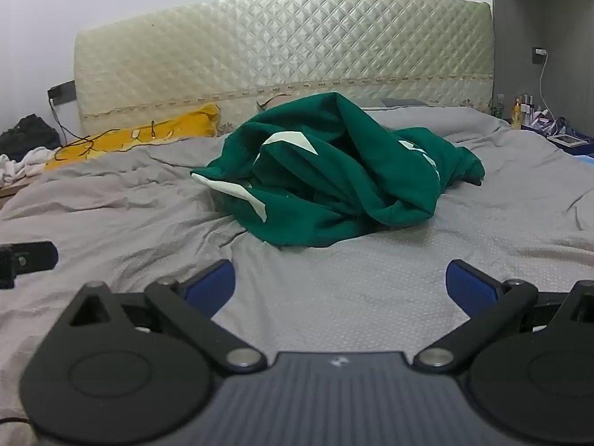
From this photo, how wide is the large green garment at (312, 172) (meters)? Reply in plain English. The true width of the large green garment at (312, 172) is 0.218 m.
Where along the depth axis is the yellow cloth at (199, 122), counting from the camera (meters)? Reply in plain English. Measured from the camera, the yellow cloth at (199, 122) is 1.013 m away.
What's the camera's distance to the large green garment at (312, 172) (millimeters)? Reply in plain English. The depth of the large green garment at (312, 172) is 463 mm.
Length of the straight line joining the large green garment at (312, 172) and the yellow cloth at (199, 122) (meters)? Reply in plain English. Straight-line distance, the large green garment at (312, 172) to the yellow cloth at (199, 122): 0.729 m.
